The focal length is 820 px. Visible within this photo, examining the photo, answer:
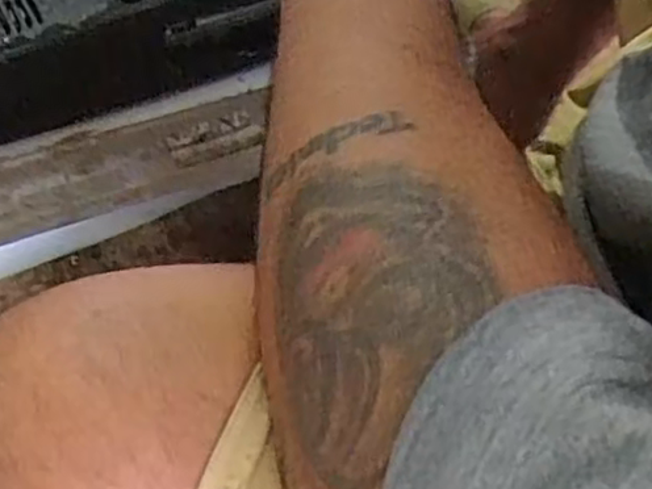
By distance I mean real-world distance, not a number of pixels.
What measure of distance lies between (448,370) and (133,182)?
29.4 cm

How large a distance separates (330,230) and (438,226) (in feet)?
0.091

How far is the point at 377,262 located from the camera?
8.19 inches

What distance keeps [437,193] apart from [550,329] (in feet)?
0.149

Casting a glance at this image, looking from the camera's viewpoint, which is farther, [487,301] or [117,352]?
[117,352]

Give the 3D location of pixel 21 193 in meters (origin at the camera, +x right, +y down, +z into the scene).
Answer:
(-0.165, -0.026, 0.424)

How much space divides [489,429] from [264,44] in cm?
34.4

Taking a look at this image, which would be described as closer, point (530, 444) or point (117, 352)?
point (530, 444)

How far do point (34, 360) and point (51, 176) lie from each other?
225 millimetres

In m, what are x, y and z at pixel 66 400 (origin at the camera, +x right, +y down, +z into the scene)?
(-0.071, 0.042, 0.221)

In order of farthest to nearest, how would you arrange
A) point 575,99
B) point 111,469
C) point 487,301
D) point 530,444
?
point 575,99 > point 111,469 > point 487,301 > point 530,444

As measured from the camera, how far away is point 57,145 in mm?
435

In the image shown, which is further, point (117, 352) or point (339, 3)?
point (339, 3)

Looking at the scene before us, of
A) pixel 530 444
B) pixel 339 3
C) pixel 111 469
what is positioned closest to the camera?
pixel 530 444

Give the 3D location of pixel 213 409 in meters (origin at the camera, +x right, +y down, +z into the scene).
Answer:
(-0.032, 0.045, 0.235)

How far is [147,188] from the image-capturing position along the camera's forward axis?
1.449 feet

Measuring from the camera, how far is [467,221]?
8.35 inches

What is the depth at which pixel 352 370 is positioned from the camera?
0.200 m

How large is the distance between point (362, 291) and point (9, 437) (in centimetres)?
10.3

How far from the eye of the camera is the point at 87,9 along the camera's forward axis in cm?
37.6

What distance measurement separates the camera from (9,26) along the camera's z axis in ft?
1.203

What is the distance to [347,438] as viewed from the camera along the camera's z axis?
19.7cm

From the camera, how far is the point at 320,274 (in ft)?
0.710
